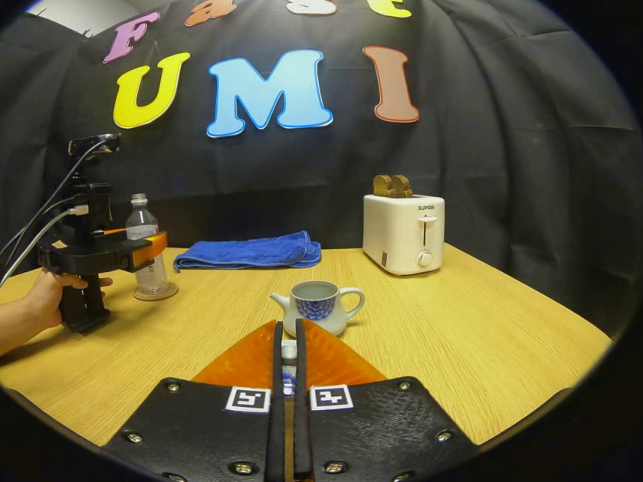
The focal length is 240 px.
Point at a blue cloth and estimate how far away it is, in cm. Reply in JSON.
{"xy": [290, 250], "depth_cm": 56.9}
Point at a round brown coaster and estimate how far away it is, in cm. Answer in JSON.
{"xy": [150, 296], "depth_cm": 37.0}
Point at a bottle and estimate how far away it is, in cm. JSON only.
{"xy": [140, 224], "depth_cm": 36.2}
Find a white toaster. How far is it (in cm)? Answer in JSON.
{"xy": [402, 220], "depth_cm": 41.5}
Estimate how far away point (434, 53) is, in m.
0.553
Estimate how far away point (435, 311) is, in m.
0.284
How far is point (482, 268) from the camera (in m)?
0.396
